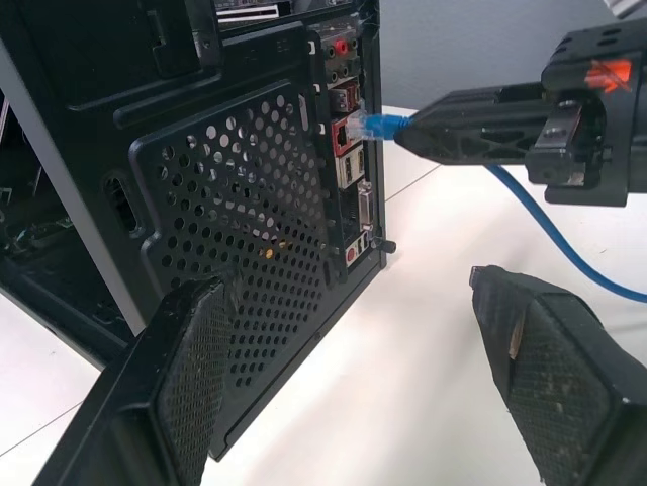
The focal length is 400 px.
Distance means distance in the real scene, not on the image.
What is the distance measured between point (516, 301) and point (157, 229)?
0.401ft

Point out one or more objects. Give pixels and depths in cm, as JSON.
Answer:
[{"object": "plug", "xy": [382, 126], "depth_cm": 21.4}]

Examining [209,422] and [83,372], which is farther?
[83,372]

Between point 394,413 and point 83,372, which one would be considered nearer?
point 394,413

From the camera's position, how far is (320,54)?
200 millimetres

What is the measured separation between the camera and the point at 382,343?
0.853 feet

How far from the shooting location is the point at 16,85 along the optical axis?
0.106m

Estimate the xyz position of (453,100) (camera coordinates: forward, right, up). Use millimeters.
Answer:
(185, 60, 67)

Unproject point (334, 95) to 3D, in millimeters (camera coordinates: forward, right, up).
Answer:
(220, 6, 82)

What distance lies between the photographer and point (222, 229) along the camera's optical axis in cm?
17.4

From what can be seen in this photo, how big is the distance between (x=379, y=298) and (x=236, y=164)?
6.43 inches

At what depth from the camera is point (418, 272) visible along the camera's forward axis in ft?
1.029

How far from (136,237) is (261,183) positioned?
67mm

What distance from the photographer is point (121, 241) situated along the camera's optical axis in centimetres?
13.8

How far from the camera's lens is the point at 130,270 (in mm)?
143

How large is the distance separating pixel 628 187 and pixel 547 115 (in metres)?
0.039

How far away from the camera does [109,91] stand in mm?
123

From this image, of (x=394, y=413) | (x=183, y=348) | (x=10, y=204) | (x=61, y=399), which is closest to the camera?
(x=183, y=348)
